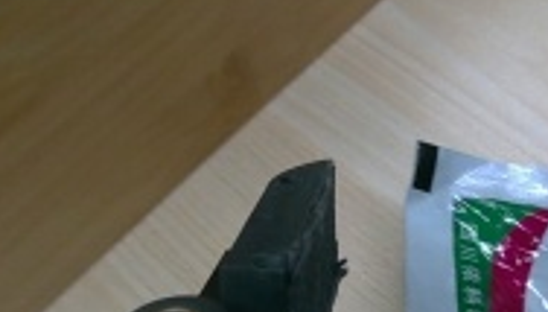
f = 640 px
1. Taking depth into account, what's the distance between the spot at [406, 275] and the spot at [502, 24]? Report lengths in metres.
Best guess: 0.076 m.
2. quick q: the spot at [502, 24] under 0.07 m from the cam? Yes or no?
no
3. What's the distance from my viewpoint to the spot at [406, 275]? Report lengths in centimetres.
12.3 cm.
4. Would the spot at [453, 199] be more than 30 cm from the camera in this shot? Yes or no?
no
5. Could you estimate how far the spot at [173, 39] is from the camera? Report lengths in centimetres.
Maybe 13.1 cm.
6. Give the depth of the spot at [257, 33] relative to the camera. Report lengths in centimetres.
Close to 14.7 cm.
